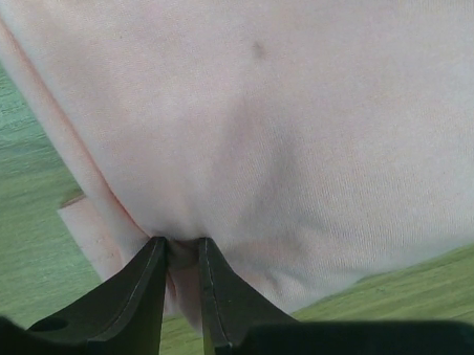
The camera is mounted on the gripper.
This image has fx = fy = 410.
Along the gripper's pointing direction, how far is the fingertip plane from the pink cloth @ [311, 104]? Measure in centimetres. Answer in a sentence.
Looking down the gripper's axis, the fingertips are behind the pink cloth @ [311, 104] by 3.6cm.
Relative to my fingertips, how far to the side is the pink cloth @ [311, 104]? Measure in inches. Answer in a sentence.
Laterally, the pink cloth @ [311, 104] lies away from the gripper tips by 1.8in right.
